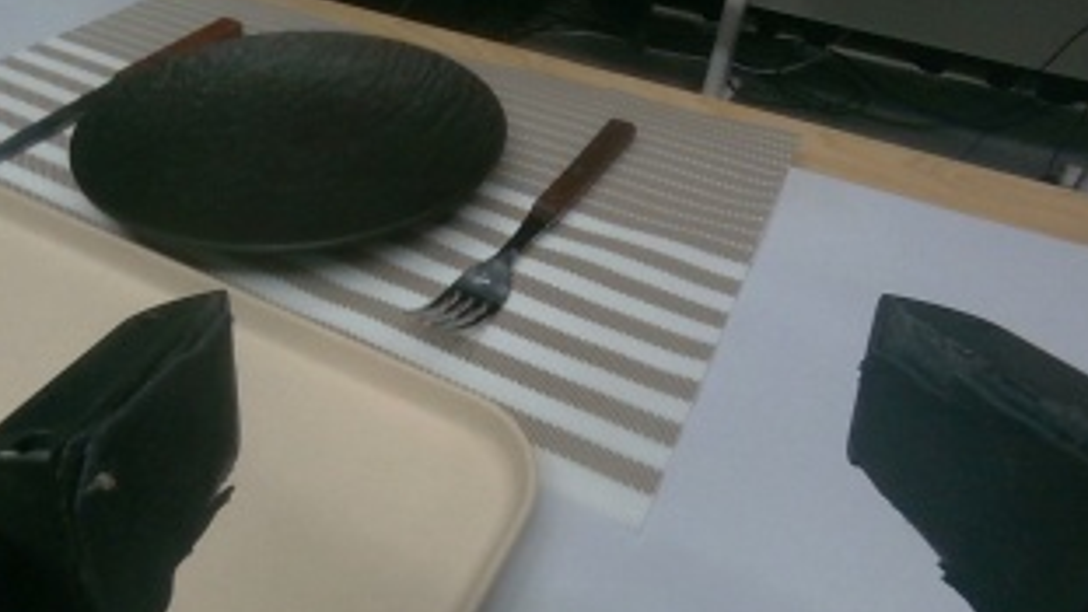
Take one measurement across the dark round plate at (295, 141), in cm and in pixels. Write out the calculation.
Real size ≈ 20.3 cm
Edges: (70, 150), (504, 133)
Apparent size = √((504 − 70)² + (150 − 133)²) = 434 px
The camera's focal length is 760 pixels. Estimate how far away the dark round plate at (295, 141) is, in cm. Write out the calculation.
Depth = focal length × real size / apparent size = 760 × 20.3 / 434 = 35.5 cm
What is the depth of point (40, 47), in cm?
47.9
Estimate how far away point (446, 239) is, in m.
0.34
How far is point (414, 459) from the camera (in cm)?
25.2
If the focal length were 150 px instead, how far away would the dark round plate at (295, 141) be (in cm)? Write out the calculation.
Depth = focal length × real size / apparent size = 150 × 20.3 / 434 = 7.0 cm
